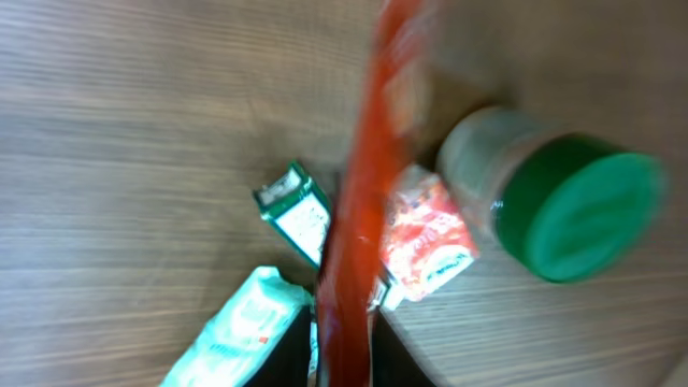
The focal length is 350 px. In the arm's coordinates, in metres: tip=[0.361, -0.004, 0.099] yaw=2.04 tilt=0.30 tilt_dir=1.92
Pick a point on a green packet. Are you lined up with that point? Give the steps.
Green packet: at (295, 205)
Where the gripper would land: (289, 189)
Offset right in the picture ≈ 0.002 m
Offset up in the picture ≈ -0.005 m
Picture right, in the arm's axes = (cos(yaw), sin(yaw)) = (cos(2.04), sin(2.04)) = (-0.452, 0.892)
Picture up, in the arm's axes = (-sin(yaw), cos(yaw)) = (-0.892, -0.452)
Move = offset right × picture right + offset up × picture up = 0.002 × (-0.452, 0.892) + (-0.005) × (-0.892, -0.452) = (0.004, 0.004) m
New position = tip + move = (0.361, -0.004) + (0.004, 0.004) = (0.365, 0.000) m
Length of the move = √(0.004² + 0.004²) = 0.006 m
Lined up (within 0.02 m)? 0.006 < 0.02, so yes
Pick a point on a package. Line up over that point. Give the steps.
Package: at (428, 251)
Where the gripper would land: (289, 189)
Offset right in the picture ≈ 0.077 m
Offset up in the picture ≈ -0.047 m
Picture right, in the arm's axes = (cos(yaw), sin(yaw)) = (cos(2.04), sin(2.04)) = (-0.452, 0.892)
Picture up, in the arm's axes = (-sin(yaw), cos(yaw)) = (-0.892, -0.452)
Move = offset right × picture right + offset up × picture up = 0.077 × (-0.452, 0.892) + (-0.047) × (-0.892, -0.452) = (0.007, 0.090) m
New position = tip + move = (0.361, -0.004) + (0.007, 0.090) = (0.368, 0.086) m
Length of the move = √(0.007² + 0.090²) = 0.090 m
Already lined up (within 0.02 m)? 0.090 ≥ 0.02, so no
